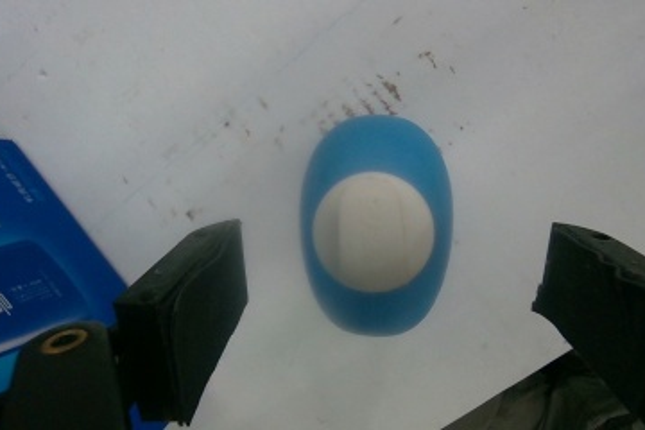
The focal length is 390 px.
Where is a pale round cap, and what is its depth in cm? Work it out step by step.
Pixel: (373, 232)
Edge pixels: (312, 232), (434, 232)
Apparent size = 434 - 312 = 122 px
Real size ≈ 3.3 cm
Distance = focal length * real size / apparent size = 390 * 3.3 / 122 = 10.5 cm
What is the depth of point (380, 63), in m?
0.28
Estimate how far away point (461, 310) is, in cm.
30.0
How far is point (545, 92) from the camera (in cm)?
27.5
